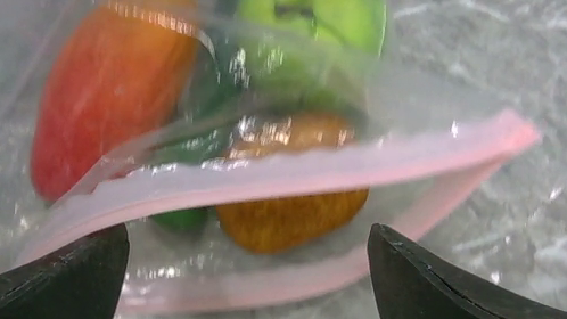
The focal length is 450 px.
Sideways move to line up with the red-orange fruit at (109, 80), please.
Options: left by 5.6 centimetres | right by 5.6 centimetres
left by 5.6 centimetres
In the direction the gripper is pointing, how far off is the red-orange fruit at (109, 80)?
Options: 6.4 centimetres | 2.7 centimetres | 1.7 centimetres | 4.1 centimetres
6.4 centimetres
